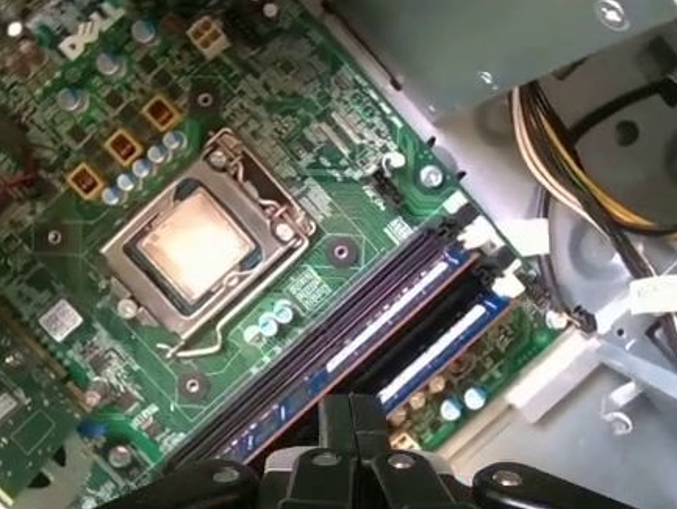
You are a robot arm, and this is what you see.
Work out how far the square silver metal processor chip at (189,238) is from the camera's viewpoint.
about 22.1 centimetres
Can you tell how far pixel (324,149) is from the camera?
about 22.7 centimetres
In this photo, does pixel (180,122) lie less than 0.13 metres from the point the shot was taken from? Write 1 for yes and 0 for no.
0
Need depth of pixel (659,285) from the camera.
about 21.7 centimetres
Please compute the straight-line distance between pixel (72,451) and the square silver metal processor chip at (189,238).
about 8.1 centimetres
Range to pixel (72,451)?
about 20.1 centimetres
